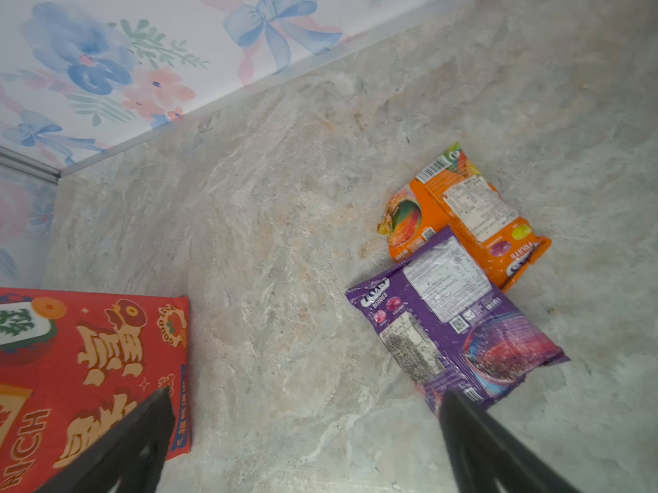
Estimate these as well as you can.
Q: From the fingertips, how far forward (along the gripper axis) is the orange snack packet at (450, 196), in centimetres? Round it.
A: About 21 centimetres.
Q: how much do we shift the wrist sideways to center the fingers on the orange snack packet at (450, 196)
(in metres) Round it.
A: 0.15 metres right.
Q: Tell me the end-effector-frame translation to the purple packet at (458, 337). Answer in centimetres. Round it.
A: Move the gripper 14 centimetres right, 10 centimetres down and 13 centimetres forward.
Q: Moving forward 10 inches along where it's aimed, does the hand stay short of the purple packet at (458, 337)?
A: No.
